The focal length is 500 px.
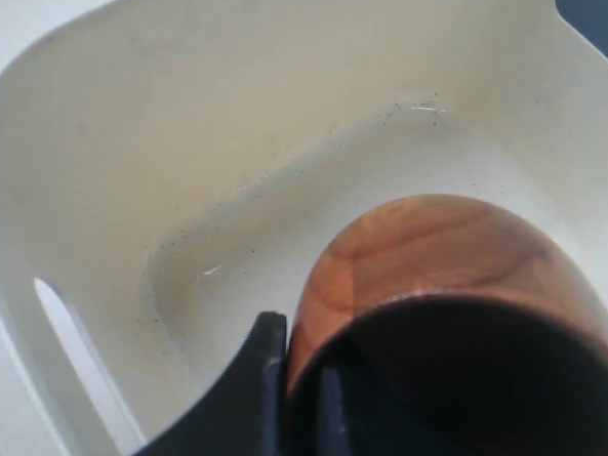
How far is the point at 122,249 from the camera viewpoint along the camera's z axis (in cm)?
22.7

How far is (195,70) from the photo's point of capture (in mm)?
188

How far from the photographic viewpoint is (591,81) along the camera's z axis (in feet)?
0.763

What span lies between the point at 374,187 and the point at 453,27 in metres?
0.091

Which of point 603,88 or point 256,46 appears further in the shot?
point 603,88

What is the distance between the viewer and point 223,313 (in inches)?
10.06

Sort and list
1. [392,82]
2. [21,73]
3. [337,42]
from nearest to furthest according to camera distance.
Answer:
[21,73] → [337,42] → [392,82]

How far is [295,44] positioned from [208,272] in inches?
4.72

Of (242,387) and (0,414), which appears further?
(0,414)

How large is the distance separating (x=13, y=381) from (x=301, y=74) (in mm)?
195

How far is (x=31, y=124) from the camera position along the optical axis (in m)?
0.148

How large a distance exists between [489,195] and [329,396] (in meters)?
0.235

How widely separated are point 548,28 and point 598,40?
0.024 metres

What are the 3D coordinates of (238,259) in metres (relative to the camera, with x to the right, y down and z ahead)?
(-0.034, 0.017, 0.263)

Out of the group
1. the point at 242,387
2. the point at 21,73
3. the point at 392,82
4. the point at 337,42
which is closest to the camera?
the point at 242,387

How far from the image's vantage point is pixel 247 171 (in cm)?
26.4

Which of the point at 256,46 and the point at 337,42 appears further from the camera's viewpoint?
the point at 337,42

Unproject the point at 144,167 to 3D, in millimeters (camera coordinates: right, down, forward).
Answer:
(-66, -25, 208)

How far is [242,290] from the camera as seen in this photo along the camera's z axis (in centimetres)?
26.0

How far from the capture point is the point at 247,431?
70 mm

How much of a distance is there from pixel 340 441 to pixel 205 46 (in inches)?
6.04

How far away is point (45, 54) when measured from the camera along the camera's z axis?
144 mm

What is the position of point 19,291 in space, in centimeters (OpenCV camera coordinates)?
(-7.3, 1.6, 13.1)
